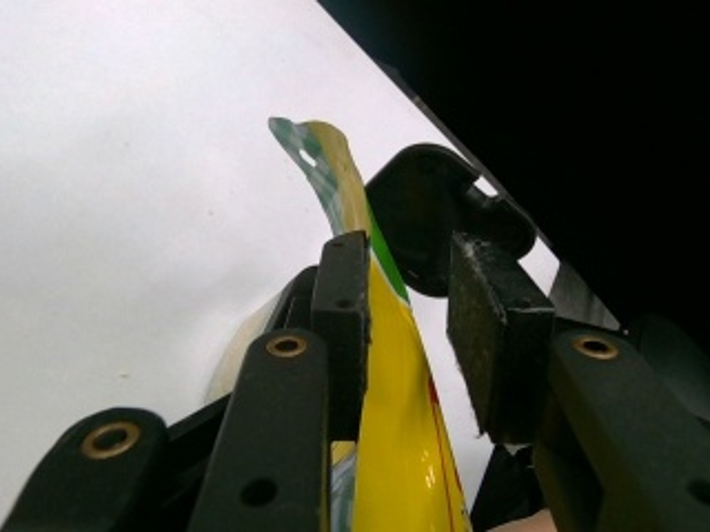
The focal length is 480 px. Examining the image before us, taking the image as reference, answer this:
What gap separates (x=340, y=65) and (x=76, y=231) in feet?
0.889

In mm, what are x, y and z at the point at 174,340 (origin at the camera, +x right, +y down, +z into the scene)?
(-99, 41, 265)

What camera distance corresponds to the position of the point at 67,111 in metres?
0.282

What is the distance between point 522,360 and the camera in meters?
0.079

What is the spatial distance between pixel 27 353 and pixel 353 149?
0.880 ft

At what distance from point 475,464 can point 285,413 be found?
0.320 m

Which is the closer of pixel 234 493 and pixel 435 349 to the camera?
pixel 234 493

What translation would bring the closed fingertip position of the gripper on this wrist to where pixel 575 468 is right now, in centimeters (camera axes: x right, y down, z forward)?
(2.1, 2.7, -4.2)

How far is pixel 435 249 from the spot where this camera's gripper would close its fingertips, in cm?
11.6

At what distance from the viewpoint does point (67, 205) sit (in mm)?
262

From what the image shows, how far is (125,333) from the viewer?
253 mm

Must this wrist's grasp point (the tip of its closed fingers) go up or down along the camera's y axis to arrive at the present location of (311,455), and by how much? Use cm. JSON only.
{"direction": "down", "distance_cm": 1.9}

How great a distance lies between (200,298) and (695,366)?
1.356 ft

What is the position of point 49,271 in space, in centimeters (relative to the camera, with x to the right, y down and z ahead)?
(-15.5, 0.3, 24.5)

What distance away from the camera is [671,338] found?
41.4 cm

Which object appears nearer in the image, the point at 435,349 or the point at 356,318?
the point at 356,318

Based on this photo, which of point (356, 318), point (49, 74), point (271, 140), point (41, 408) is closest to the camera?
point (356, 318)

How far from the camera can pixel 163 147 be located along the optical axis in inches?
12.04

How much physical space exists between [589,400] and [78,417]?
23.8 centimetres

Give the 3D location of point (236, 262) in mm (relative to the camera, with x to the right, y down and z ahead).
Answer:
(-74, -2, 303)

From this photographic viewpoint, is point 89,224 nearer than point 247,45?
Yes

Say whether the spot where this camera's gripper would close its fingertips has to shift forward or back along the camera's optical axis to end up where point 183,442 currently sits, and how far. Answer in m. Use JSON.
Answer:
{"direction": "back", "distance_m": 0.044}

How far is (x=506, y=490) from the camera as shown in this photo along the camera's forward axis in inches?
14.26

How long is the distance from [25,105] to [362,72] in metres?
0.272

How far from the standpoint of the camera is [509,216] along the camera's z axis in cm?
20.0

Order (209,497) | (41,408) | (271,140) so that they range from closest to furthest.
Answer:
(209,497) → (41,408) → (271,140)

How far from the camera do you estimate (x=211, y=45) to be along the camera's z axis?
1.178 ft
